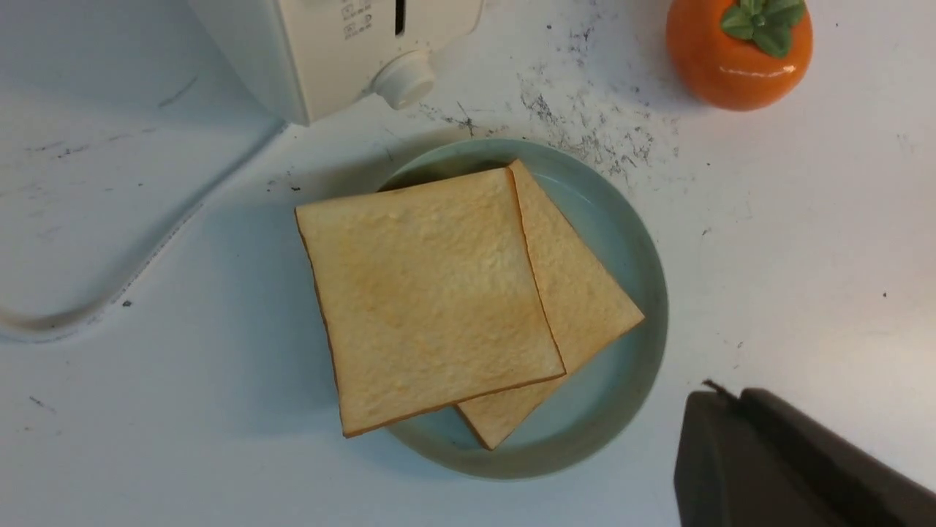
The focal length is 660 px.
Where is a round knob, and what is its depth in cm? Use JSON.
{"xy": [404, 81], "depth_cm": 32.8}
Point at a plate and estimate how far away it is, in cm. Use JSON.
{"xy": [583, 416], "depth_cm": 37.2}
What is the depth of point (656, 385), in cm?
38.6
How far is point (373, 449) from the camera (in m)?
0.351
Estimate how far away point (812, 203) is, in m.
0.425
